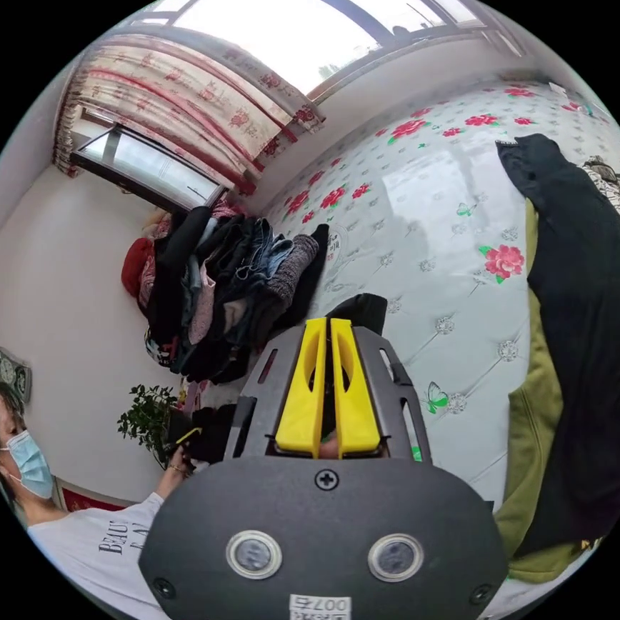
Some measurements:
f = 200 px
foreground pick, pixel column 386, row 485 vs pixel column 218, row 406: pixel column 386, row 485
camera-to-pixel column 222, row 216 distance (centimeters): 49.7
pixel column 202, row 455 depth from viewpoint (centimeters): 62.7
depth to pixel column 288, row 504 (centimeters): 3.5
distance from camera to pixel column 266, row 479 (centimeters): 4.1
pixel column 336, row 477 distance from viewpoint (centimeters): 4.2
